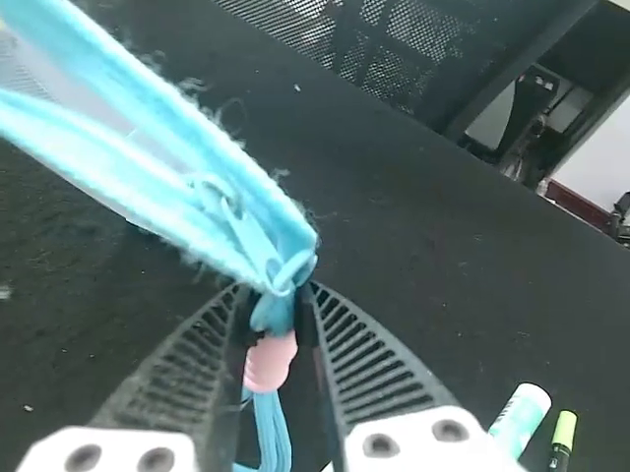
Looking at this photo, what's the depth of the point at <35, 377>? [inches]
~9 in.

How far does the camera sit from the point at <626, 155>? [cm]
~130 cm.

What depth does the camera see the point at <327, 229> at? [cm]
~34 cm.

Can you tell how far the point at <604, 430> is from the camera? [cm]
~29 cm.

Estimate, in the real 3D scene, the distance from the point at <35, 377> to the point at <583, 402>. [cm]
~34 cm.

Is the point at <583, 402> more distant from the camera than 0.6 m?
No.

